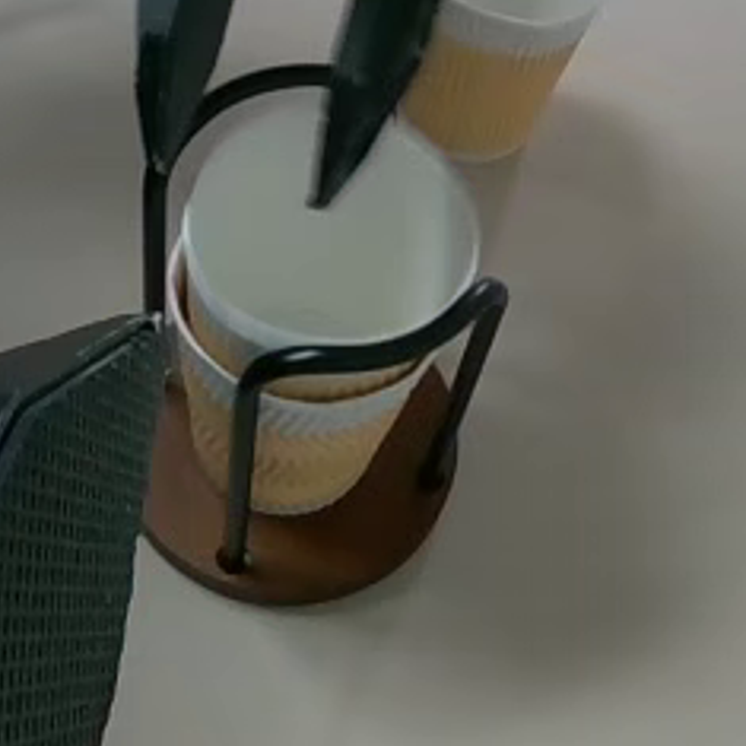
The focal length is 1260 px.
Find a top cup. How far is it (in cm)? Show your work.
Pixel: (407, 255)
Opposite edges: (186, 248), (465, 189)
Size in the image = sqrt((465 - 186)^2 + (248 - 189)^2) = 285 px
Real size ≈ 6.6 cm
Distance from the camera = focal length * real size / size in the image = 1260 * 6.6 / 285 = 29.2 cm
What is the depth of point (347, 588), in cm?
35.5
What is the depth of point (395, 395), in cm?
29.8
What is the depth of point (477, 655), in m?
0.358
